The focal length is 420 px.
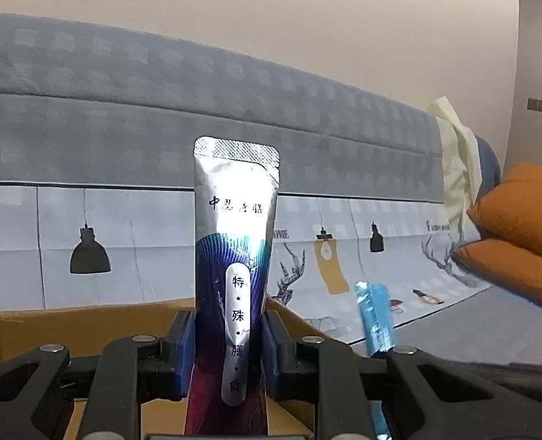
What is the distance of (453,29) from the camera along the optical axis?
1334 millimetres

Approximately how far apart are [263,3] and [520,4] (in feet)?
8.850

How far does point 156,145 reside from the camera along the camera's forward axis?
0.618 m

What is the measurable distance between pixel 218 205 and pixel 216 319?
0.142ft

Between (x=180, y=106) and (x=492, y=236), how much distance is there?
1.080m

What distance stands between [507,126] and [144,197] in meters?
1.871

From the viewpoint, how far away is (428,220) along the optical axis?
1093mm

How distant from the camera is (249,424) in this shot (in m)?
0.131

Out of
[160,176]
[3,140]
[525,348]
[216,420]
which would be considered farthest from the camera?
[525,348]

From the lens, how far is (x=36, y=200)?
49.5 cm

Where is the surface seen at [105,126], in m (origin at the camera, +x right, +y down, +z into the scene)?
(-0.237, -0.136, 0.567)

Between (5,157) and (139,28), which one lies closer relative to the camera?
(5,157)

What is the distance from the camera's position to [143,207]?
1.951 ft

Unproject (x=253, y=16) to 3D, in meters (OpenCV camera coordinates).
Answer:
(-0.032, -0.447, 0.849)

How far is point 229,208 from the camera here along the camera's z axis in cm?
15.8

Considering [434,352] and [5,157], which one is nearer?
[5,157]

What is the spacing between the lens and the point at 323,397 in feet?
0.250

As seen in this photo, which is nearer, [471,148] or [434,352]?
[434,352]

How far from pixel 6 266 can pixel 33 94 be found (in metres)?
0.240

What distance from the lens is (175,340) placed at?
110mm

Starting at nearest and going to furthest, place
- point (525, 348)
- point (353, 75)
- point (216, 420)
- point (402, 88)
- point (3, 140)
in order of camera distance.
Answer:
point (216, 420)
point (3, 140)
point (525, 348)
point (353, 75)
point (402, 88)

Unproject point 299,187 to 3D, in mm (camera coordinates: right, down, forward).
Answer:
(54, -62, 804)

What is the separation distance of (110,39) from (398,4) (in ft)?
3.038
